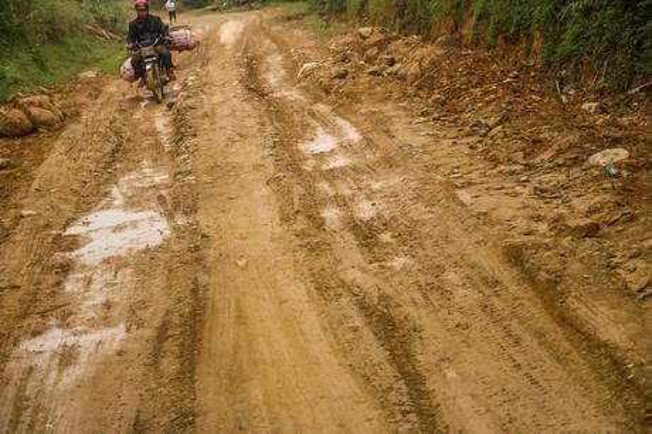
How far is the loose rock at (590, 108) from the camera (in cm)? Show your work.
Opposite edges: (580, 107), (600, 107)
Physical span ≈ 24.7 cm
Apparent span = 600 - 580 = 20 px
Focal length ≈ 600 px
Distance from the camera = focal length × physical span / apparent span = 600 × 24.7 / 20 = 741.0 cm
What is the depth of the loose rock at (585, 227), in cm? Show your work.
Opposite edges: (568, 229), (600, 227)
Physical span ≈ 27.4 cm
Apparent span = √((600 - 568)² + (229 - 227)²) = 32 px
Distance from the camera = focal length × physical span / apparent span = 600 × 27.4 / 32 = 513.8 cm
